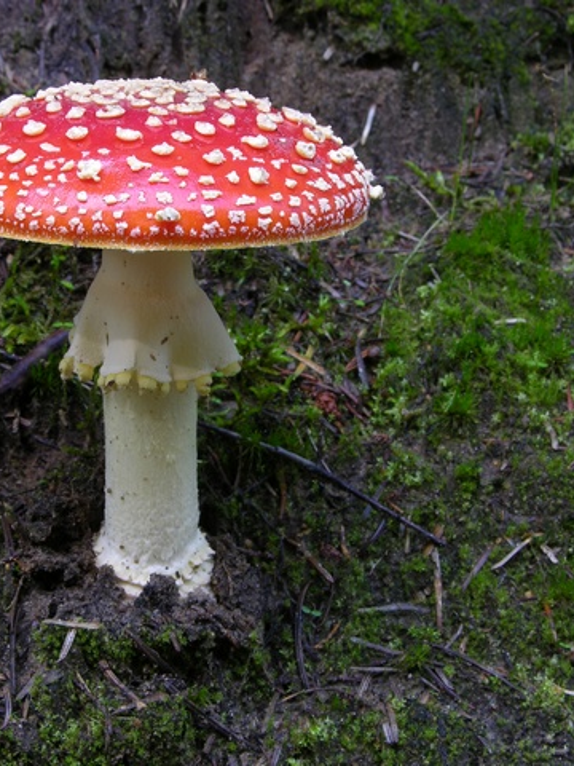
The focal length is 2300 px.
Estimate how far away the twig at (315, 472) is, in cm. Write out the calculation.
Endpoints: (202, 421), (444, 545)
Actual span ≈ 9.1 cm
Span in the image = √((444 − 202)² + (545 − 421)²) = 272 px
Distance from the camera = focal length × actual span ÷ span in the image = 2300 × 9.1 ÷ 272 = 76.9 cm
